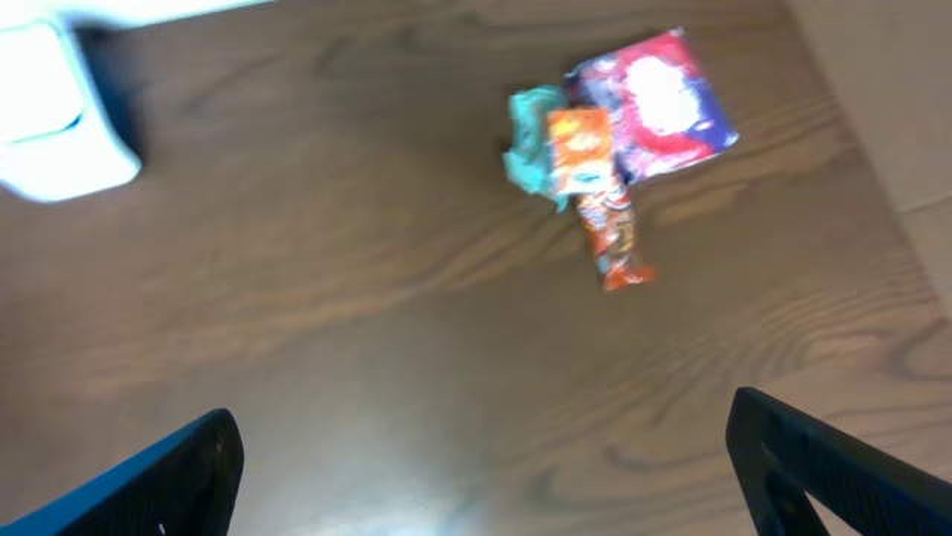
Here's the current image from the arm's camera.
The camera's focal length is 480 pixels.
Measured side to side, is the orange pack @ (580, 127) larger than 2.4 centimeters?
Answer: yes
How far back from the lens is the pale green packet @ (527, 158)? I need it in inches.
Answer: 18.1 inches
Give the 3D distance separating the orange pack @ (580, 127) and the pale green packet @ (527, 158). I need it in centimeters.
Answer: 5.7 centimeters
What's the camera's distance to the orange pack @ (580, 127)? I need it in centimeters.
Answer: 43.0 centimeters
